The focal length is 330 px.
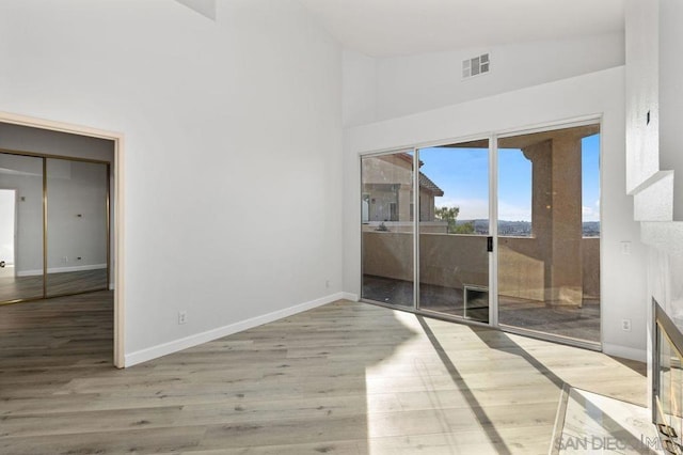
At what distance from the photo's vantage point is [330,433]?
203 cm

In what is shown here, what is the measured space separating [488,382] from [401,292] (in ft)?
7.45

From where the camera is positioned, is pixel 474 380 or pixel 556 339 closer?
pixel 474 380

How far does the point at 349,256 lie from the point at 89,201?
4.92 m

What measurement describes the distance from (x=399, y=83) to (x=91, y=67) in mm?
4224

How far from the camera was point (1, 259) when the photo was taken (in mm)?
5195

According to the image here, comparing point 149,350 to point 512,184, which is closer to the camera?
point 149,350

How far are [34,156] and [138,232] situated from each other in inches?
153

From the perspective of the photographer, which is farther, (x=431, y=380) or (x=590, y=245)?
(x=590, y=245)

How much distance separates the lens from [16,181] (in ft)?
17.3

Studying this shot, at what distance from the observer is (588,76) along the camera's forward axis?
10.6ft

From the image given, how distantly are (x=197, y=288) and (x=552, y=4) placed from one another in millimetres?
4767

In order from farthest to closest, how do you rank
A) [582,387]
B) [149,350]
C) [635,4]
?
1. [149,350]
2. [582,387]
3. [635,4]

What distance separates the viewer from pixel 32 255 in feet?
17.7

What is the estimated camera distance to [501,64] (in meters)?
4.48

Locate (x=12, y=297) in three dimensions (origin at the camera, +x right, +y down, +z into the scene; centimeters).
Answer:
(-507, 108, 504)

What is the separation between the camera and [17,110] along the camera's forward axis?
2.36m

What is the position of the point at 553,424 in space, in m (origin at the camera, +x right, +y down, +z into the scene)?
(1.35, 1.25, 2.08)

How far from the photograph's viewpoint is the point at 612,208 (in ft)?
10.3

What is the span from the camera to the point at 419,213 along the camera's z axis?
15.2 ft

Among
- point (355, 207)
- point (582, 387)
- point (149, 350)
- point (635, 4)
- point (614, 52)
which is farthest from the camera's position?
point (355, 207)

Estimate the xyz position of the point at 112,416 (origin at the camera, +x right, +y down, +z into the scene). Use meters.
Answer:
(-1.53, 1.26, 2.19)

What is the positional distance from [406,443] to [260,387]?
121 centimetres
